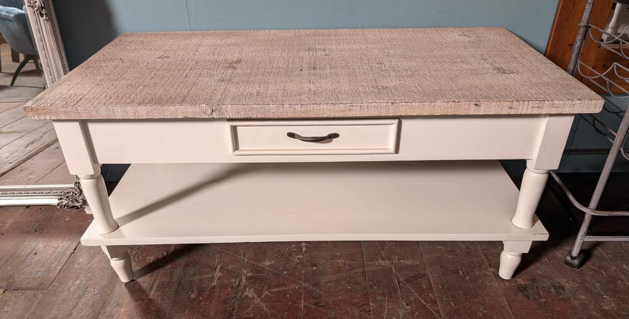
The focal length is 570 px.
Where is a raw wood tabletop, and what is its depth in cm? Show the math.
Position in the image: (316, 76)
Edge pixels: (25, 107), (589, 89)
Size in pixels = √((589 − 25)² + (107 − 89)²) = 564 px
True size ≈ 121.2 cm
Depth = focal length × true size ÷ size in pixels = 570 × 121.2 ÷ 564 = 122.5 cm
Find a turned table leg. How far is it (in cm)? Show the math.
Position in the image: (98, 201)
Edge pixels: (89, 175), (108, 232)
Size in pixels = √((108 − 89)² + (232 − 175)²) = 60 px
True size ≈ 13.4 cm
Depth = focal length × true size ÷ size in pixels = 570 × 13.4 ÷ 60 = 127.3 cm
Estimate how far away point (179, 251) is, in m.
1.57
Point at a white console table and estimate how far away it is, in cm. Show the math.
Position in the image: (316, 137)
Edge pixels: (29, 116), (602, 103)
Size in pixels = √((602 − 29)² + (116 − 103)²) = 573 px
True size ≈ 127.4 cm
Depth = focal length × true size ÷ size in pixels = 570 × 127.4 ÷ 573 = 126.7 cm
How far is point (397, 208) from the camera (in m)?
1.38
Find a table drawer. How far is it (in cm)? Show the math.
Position in the image: (315, 131)
Edge pixels: (231, 137), (397, 136)
Size in pixels = √((397 − 231)² + (137 − 136)²) = 166 px
True size ≈ 34.6 cm
Depth = focal length × true size ÷ size in pixels = 570 × 34.6 ÷ 166 = 118.8 cm
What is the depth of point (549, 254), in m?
1.54
